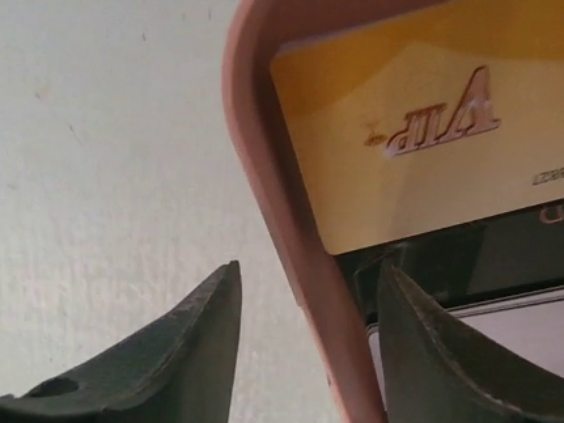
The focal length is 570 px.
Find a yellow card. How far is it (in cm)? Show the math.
Location: (465, 108)
Edges: (443, 5), (502, 211)
Apparent size = sqrt((502 - 443)^2 + (211 - 5)^2) = 214 px
Actual size ≈ 5.5 cm
Depth = focal length * actual size / apparent size = 570 * 5.5 / 214 = 14.6 cm
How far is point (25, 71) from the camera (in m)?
0.169
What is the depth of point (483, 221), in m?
0.162
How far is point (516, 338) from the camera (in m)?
0.177
